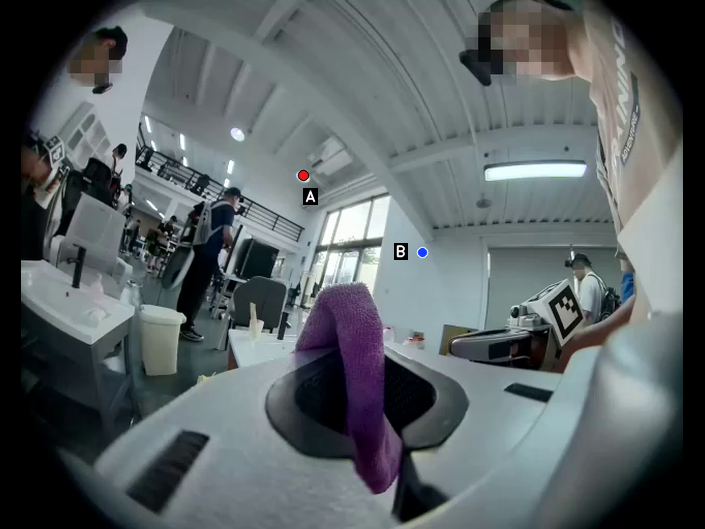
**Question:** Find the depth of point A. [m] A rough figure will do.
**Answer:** 5.4

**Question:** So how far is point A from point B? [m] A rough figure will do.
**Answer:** 5.2

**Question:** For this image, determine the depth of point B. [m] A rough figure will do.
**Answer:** 3.3

